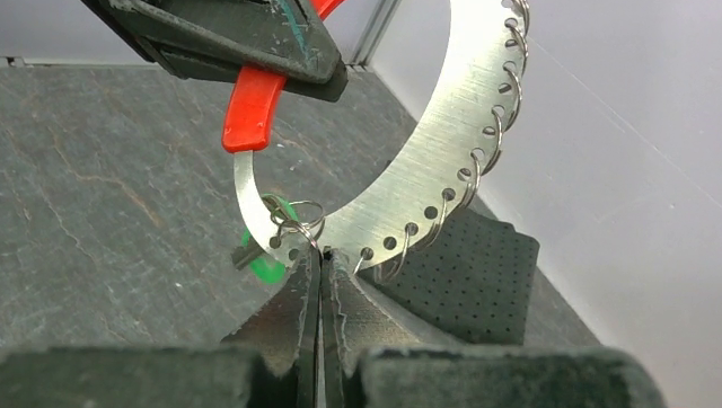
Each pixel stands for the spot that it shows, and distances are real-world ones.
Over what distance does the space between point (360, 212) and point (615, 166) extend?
666mm

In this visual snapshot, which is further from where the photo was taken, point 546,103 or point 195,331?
point 546,103

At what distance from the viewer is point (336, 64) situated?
0.165m

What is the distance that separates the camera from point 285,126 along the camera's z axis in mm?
754

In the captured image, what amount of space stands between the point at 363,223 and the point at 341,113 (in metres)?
0.709

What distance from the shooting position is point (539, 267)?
2.621ft

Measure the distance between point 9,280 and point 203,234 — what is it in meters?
0.193

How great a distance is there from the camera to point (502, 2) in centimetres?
17.1

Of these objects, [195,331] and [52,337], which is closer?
[52,337]

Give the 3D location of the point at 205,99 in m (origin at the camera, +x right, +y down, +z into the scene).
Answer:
(-0.232, -0.156, 0.714)

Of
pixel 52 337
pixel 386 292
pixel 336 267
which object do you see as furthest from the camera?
pixel 386 292

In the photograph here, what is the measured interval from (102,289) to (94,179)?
0.145m

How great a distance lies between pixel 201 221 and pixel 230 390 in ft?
1.839

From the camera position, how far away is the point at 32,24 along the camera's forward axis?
0.646 metres

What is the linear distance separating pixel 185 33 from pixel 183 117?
0.537 meters

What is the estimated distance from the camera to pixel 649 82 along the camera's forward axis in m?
0.672

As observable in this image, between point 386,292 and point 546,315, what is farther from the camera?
point 546,315

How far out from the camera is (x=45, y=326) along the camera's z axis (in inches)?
16.20

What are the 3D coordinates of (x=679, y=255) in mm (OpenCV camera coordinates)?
(421, 68, 673)

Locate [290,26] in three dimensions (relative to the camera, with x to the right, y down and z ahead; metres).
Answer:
(-0.025, -0.062, 0.168)

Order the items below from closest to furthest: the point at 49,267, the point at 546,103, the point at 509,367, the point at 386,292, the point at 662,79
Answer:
the point at 509,367
the point at 49,267
the point at 386,292
the point at 662,79
the point at 546,103

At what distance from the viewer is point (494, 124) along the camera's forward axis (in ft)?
0.530

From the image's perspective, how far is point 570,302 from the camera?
770mm
